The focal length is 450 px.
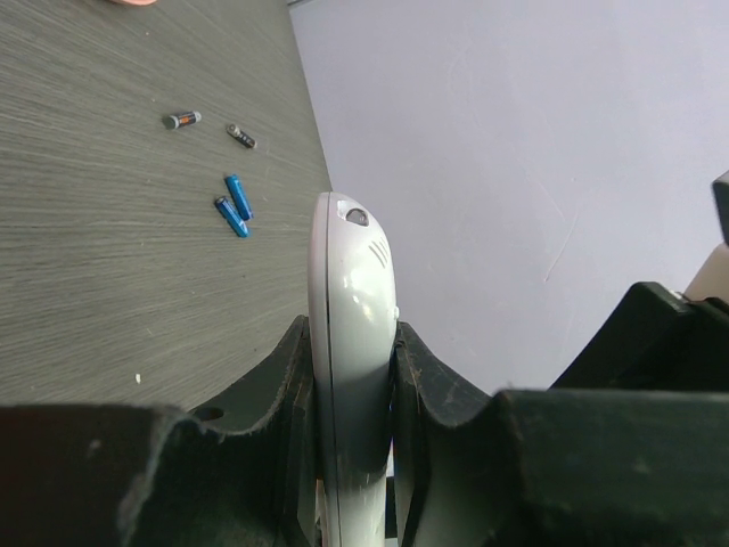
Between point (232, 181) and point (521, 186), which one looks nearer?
point (232, 181)

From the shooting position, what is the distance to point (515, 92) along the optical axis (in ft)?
2.337

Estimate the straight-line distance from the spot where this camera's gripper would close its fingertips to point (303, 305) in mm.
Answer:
368

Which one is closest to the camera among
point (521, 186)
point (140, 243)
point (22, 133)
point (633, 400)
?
point (633, 400)

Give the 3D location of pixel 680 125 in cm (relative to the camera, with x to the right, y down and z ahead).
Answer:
(47.4, -22.5, 66.5)

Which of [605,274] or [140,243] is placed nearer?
[140,243]

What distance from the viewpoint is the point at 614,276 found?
2.287 ft

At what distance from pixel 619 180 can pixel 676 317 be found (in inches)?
24.60

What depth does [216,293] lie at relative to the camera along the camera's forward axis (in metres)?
0.347

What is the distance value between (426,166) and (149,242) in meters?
0.544

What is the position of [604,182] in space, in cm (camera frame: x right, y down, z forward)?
(37.2, -14.5, 69.2)

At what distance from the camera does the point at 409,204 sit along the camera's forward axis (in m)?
0.756

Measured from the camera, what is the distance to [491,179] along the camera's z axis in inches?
28.62

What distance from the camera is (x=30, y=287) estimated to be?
0.662 feet

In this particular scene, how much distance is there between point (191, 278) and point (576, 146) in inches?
24.67

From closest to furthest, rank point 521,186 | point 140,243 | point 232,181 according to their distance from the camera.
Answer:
point 140,243, point 232,181, point 521,186

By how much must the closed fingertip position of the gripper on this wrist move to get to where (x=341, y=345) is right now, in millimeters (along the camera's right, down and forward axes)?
(-2, -3, -52)

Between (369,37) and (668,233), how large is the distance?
22.64 inches

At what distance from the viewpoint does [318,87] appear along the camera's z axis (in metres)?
0.777

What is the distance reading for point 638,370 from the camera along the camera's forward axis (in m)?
0.164

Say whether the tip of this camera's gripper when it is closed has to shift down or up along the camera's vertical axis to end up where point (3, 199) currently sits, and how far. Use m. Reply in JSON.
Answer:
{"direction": "up", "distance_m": 0.053}

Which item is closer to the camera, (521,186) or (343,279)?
(343,279)

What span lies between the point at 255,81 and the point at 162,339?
36.9 cm

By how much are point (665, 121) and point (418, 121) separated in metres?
0.374

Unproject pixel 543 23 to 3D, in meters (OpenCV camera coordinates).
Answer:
(0.282, -0.398, 0.698)

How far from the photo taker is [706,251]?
668mm

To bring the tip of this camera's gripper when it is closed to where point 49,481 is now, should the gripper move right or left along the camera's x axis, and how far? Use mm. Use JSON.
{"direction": "left", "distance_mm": 18}
